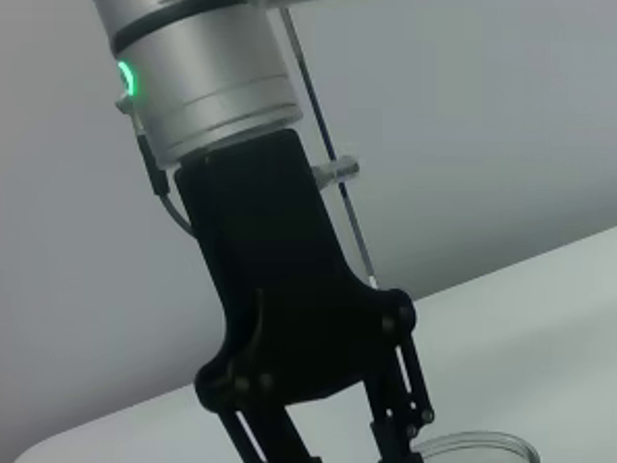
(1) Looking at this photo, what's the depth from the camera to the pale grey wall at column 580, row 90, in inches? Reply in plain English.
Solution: The pale grey wall at column 580, row 90 lies at roughly 33.3 in from the camera.
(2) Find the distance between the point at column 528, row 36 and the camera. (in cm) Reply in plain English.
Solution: The z-distance from the camera to the point at column 528, row 36 is 83.0 cm.
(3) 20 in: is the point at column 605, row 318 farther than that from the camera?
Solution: yep
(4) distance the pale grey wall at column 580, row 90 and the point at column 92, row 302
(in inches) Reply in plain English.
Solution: From the pale grey wall at column 580, row 90 to the point at column 92, row 302 it is 14.0 in.
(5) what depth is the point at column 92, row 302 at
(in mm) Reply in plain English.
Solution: In camera coordinates, the point at column 92, row 302 has a depth of 829 mm.
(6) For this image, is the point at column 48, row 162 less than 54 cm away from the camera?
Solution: nope
